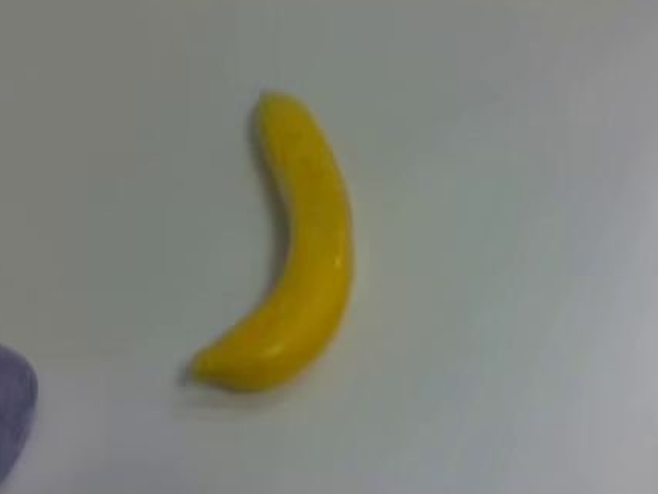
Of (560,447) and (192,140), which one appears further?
(192,140)

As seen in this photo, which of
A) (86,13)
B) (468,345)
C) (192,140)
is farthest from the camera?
(86,13)

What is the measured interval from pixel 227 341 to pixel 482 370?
0.373 ft

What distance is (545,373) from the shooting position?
416mm

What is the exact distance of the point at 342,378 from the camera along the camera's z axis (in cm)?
41.5

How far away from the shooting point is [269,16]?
56.2 centimetres

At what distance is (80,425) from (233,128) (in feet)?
0.602

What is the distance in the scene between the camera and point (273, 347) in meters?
0.394

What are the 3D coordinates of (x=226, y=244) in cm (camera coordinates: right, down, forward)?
(-5.0, -0.1, 46.0)

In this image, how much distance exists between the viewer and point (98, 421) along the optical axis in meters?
0.403

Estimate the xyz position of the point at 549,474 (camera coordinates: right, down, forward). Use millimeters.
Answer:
(91, 94, 388)

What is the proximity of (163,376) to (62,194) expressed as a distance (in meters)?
0.122

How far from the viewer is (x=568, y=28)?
555 mm

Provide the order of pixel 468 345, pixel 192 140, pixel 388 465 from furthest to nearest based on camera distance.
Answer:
1. pixel 192 140
2. pixel 468 345
3. pixel 388 465

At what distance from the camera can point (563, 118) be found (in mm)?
511

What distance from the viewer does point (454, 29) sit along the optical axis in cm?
55.5

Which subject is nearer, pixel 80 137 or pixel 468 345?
pixel 468 345

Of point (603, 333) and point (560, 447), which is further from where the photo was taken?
point (603, 333)

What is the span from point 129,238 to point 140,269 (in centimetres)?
2.0

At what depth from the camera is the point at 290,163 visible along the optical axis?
0.458 metres

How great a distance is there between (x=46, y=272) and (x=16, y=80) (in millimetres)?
136

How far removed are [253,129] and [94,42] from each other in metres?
0.117

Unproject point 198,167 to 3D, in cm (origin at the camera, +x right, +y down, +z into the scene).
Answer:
(-6.8, -4.1, 49.0)
